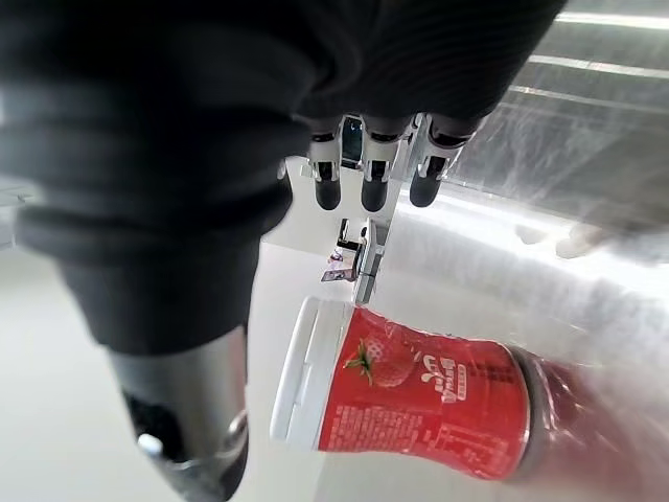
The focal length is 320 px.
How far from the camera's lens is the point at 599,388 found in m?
0.142

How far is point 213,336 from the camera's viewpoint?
66 millimetres

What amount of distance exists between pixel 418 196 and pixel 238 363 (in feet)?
0.417

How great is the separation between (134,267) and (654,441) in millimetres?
184

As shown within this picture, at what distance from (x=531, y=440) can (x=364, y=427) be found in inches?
3.23

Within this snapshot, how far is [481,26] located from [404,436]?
0.138 meters

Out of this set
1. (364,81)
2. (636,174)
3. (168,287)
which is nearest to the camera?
(168,287)

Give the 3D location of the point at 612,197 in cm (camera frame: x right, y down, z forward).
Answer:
(15.1, -3.3, 16.6)

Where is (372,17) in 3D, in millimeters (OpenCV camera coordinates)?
(9, -45, 58)

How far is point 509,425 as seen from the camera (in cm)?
13.4

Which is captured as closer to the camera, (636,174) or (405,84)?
(405,84)

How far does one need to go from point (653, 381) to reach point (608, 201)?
93 millimetres

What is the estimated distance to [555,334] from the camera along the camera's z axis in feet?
0.566

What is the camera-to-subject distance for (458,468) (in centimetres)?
14.3

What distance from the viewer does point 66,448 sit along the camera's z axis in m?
0.858

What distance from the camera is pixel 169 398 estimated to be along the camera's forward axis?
6.6 centimetres

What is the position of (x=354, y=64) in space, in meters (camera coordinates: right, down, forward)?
(0.006, -0.041, 0.067)

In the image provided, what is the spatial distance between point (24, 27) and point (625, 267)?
214 mm

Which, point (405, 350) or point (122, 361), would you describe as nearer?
point (122, 361)

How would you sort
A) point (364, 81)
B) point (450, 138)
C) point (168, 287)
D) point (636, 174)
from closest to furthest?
point (168, 287) → point (364, 81) → point (450, 138) → point (636, 174)

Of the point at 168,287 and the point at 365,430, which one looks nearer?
the point at 168,287

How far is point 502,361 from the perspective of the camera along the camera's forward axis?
0.149 metres

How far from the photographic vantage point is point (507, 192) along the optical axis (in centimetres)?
23.2
